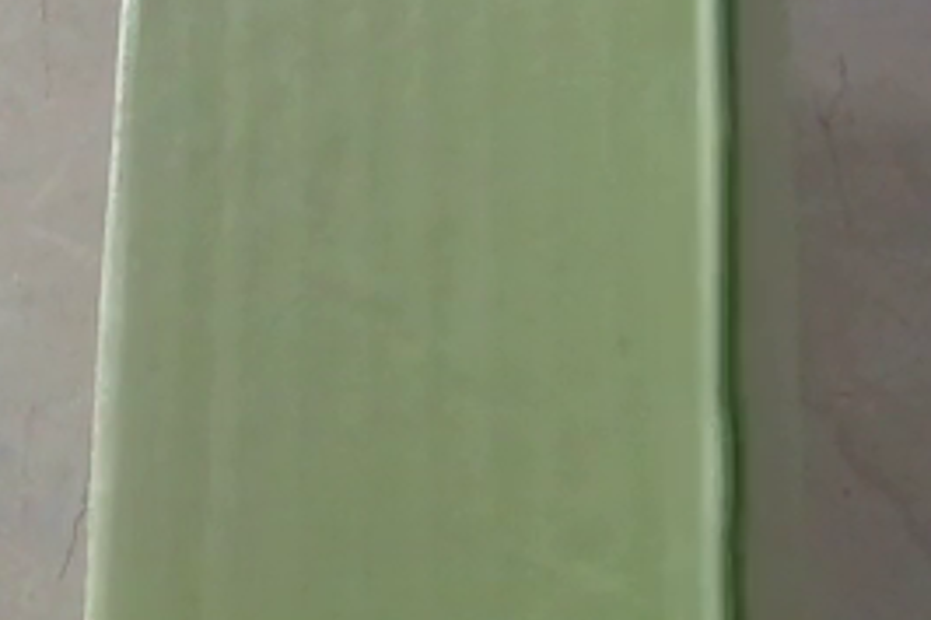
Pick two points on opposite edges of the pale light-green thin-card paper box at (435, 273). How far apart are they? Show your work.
Real size ≈ 4.0 cm
Edges: (106, 273), (789, 273)
Apparent size = 789 − 106 = 683 px
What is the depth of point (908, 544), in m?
0.179
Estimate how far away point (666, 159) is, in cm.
7.7
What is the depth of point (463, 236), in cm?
7.7
